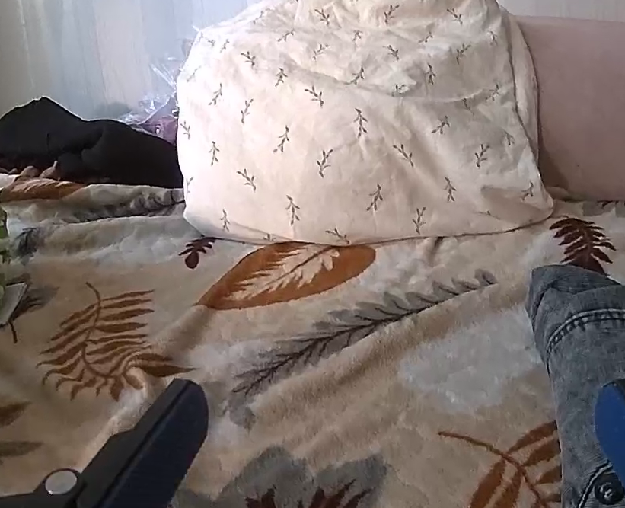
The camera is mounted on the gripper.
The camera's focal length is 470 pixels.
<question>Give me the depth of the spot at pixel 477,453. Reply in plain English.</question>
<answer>The depth is 9 inches.</answer>
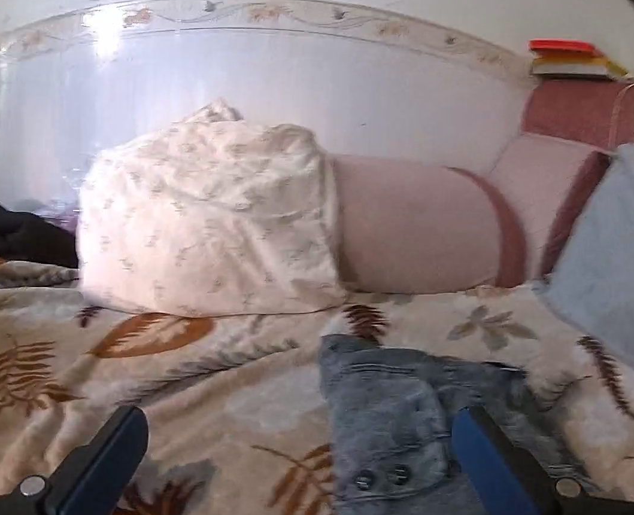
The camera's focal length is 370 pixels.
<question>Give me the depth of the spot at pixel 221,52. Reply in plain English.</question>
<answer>The depth is 28 inches.</answer>
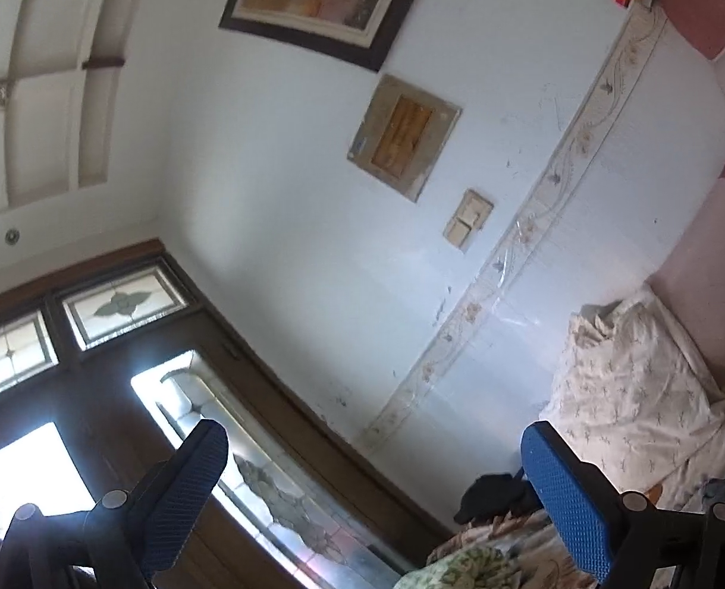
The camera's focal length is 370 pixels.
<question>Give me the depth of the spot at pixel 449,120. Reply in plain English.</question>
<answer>The depth is 34 inches.</answer>
